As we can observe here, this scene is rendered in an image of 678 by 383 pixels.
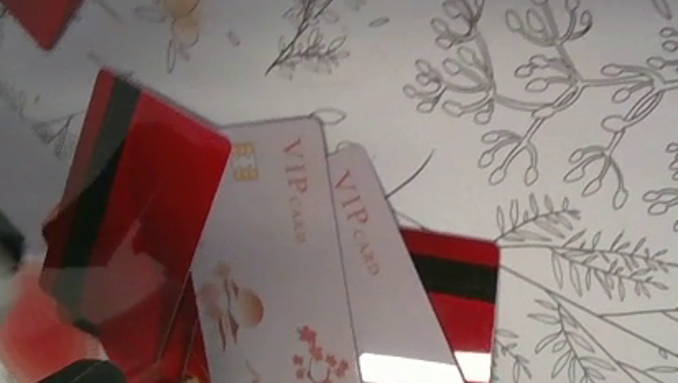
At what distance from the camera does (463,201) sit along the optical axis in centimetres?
19.3

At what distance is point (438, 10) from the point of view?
183 millimetres

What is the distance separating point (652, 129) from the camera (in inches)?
6.49

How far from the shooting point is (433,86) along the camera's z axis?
7.43 inches

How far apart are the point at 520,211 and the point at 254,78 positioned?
0.09 meters

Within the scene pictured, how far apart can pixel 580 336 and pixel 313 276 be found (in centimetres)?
8.0

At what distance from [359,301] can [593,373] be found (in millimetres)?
70

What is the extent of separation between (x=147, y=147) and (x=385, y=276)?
0.09m

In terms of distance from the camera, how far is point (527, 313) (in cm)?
19.2

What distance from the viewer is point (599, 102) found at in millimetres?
169

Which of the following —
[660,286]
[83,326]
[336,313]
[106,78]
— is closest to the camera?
[660,286]

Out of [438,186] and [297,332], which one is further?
[297,332]

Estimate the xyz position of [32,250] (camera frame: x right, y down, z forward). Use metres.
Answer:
(-0.107, 0.020, 0.271)

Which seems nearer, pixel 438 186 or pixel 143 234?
pixel 438 186

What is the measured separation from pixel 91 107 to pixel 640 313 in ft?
0.59

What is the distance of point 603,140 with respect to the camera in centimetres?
17.1

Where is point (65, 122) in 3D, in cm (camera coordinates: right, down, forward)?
(-9.0, -2.4, 25.2)

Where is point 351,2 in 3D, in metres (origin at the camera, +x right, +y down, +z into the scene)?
(0.004, -0.052, 0.193)

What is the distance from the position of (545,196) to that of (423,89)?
4.4 centimetres

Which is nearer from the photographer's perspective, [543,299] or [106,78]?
[543,299]

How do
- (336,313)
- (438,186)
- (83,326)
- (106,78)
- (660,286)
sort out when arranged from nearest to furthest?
(660,286)
(438,186)
(336,313)
(106,78)
(83,326)

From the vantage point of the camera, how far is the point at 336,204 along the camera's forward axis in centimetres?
21.0

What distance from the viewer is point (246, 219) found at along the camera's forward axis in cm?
22.4
